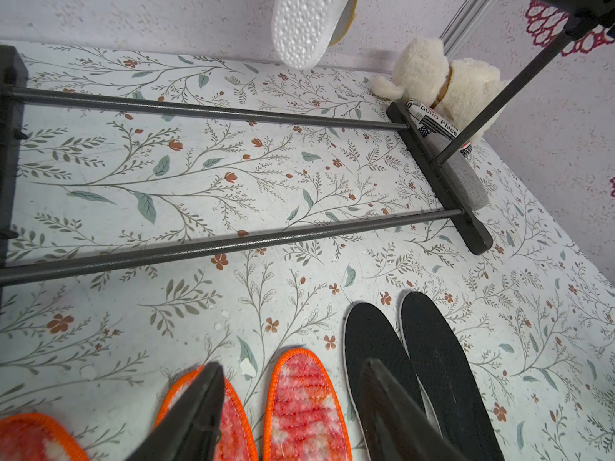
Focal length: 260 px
Please tell me the depth of pixel (89,259) as seen from the camera. I need it in cm. No need to be exact. Don't use digits. twenty-one centimetres
Judge whether pixel (356,354) lies more than 14 centimetres away from the camera. Write 1 for yes and 0 for no. 1
Can you estimate how far pixel (35,158) is from pixel (89,259), in cm? No need to be exact. Don't use digits. twelve centimetres
Say the depth of pixel (78,176). I need it in cm. No need to be exact. Don't use digits. twenty-five centimetres
Estimate the camera's range to pixel (435,151). I need it in cm. No need to be exact. Don't use digits. forty-eight centimetres
please estimate depth for pixel (35,158)
I need it in cm. No need to be exact. Don't use digits. twenty-four centimetres
Is the camera more than 40 centimetres away from pixel (333,349)? Write 1 for yes and 0 for no. 0
